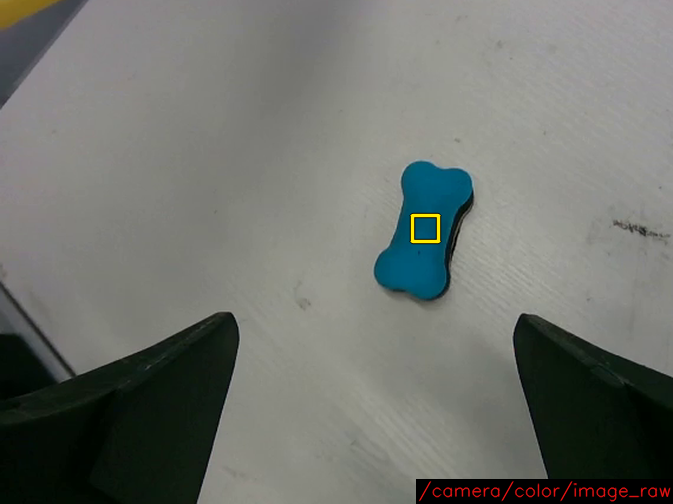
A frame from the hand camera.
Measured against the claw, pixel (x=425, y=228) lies right.
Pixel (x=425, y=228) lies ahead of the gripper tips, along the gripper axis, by 89mm.
